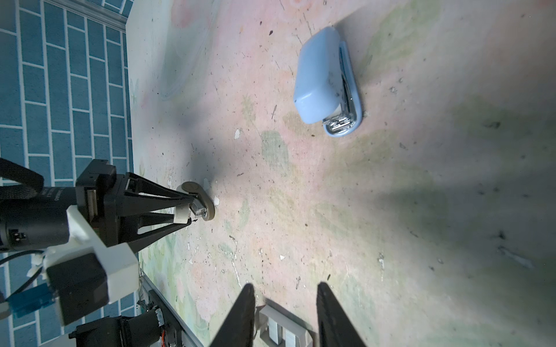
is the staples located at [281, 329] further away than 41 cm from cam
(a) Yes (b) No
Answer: b
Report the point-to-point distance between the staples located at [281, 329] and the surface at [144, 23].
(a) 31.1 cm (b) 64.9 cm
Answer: b
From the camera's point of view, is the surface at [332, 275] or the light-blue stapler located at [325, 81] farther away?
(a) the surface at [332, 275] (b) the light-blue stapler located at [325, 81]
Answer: a
